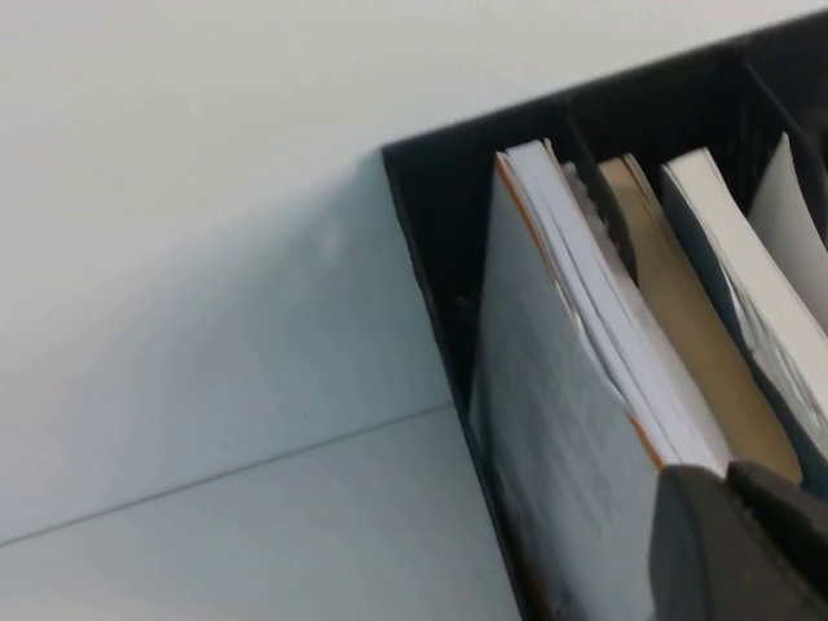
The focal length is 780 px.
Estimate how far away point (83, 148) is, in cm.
31.4
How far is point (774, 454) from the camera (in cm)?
28.5
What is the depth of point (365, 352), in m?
0.503
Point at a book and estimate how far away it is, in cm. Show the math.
Location: (670, 287)
Opposite edges: (669, 339), (716, 314)
Apparent size = √((716 − 669)² + (339 − 314)²) = 53 px
True size ≈ 2.2 cm
Depth = focal length × true size / apparent size = 780 × 2.2 / 53 = 32.4 cm
